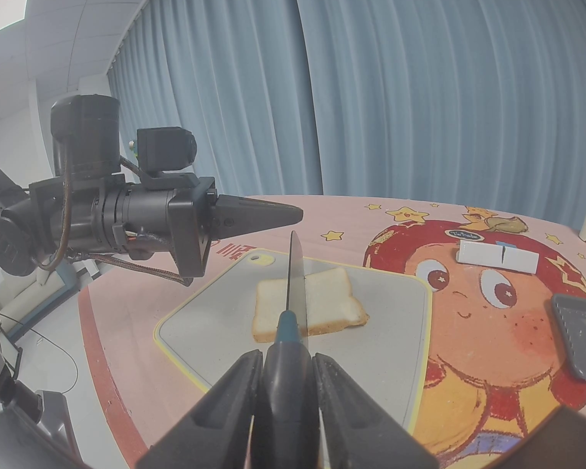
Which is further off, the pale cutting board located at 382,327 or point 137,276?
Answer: point 137,276
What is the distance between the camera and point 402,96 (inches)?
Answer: roughly 27.1 in
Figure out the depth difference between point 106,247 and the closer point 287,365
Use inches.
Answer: roughly 1.7 in
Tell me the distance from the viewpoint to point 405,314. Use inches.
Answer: roughly 6.3 in
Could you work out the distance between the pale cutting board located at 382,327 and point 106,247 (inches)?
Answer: roughly 9.1 in
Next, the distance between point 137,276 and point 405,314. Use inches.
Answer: roughly 16.4 in
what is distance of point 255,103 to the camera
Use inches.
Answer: roughly 41.8 in
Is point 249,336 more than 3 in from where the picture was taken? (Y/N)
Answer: Y
